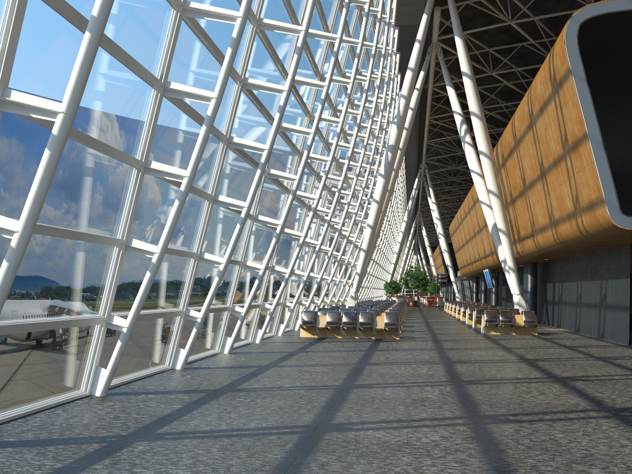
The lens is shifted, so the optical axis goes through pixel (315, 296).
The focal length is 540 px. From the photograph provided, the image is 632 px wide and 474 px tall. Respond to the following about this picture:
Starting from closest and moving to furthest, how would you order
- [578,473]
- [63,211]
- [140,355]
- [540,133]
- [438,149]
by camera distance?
[578,473]
[63,211]
[140,355]
[540,133]
[438,149]

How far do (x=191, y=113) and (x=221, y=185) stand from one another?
7.40 feet

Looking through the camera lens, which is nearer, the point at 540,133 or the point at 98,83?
the point at 98,83

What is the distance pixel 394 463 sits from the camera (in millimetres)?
4821

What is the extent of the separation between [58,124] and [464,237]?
3983 centimetres

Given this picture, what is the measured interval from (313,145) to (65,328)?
1177 cm

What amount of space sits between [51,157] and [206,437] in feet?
9.97

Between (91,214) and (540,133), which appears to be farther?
(540,133)

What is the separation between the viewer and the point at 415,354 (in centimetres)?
1321

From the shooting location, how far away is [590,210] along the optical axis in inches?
549

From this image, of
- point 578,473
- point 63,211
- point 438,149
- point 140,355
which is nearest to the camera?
point 578,473

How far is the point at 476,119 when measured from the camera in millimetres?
22805

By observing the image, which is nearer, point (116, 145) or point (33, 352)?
point (33, 352)

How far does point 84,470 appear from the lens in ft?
14.9

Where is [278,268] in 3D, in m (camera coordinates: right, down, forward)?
(-1.09, -0.78, 15.60)

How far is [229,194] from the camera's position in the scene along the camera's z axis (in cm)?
1117

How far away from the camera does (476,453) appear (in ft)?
16.9

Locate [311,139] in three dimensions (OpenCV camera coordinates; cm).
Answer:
(-9, -362, 1261)

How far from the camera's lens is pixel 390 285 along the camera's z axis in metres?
55.5

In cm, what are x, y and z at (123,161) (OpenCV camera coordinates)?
(-251, -176, 709)

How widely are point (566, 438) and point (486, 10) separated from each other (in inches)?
1114

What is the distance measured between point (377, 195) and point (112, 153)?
18381mm

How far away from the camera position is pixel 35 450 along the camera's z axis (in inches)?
201
